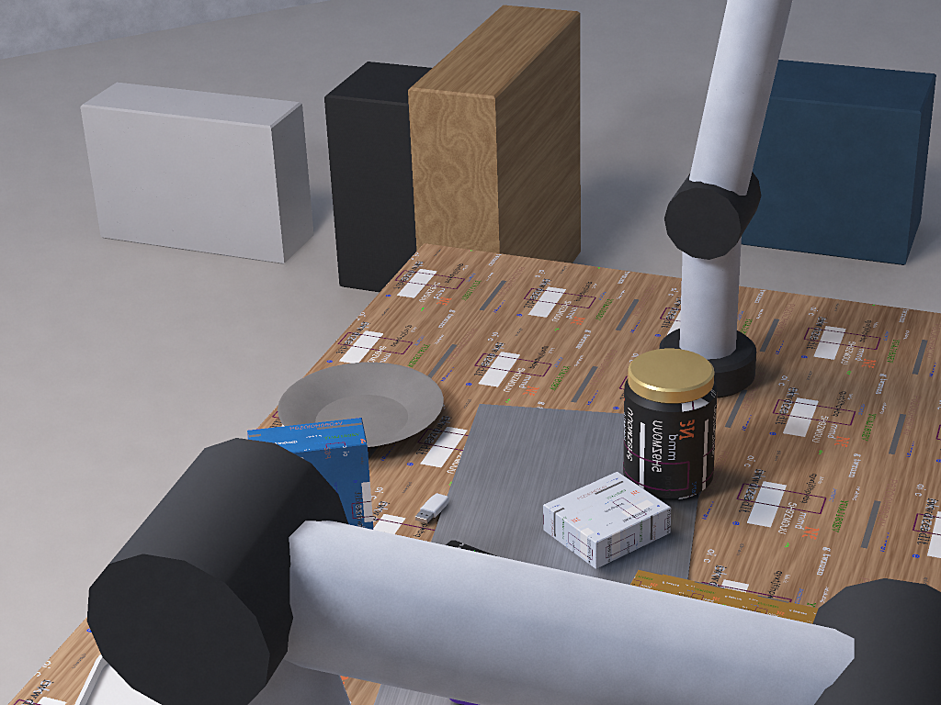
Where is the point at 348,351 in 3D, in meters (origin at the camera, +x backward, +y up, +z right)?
(-1.755, 0.001, -0.127)

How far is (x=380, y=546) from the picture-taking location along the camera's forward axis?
764mm

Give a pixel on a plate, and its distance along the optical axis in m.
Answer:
[368,396], 1.666 m

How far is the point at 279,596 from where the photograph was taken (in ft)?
2.415

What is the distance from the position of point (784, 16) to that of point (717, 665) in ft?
2.801

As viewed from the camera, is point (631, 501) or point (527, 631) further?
point (631, 501)

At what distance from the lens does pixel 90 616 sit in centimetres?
74.7

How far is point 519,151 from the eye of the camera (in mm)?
2939

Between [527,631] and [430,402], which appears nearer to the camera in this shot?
[527,631]

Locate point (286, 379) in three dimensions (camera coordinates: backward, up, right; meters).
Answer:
(-2.999, -0.048, -0.328)

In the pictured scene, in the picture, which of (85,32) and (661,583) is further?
(85,32)

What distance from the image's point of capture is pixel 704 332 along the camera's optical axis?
5.354 feet

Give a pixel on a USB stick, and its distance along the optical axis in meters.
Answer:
[432,508], 1.482 meters

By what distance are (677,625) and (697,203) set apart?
2.767 feet

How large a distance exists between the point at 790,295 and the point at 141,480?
4.223 feet

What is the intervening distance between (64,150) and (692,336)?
8.705 ft

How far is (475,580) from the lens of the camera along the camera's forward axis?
758mm

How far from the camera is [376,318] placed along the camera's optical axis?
1.815 m

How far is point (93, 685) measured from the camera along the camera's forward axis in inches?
51.12
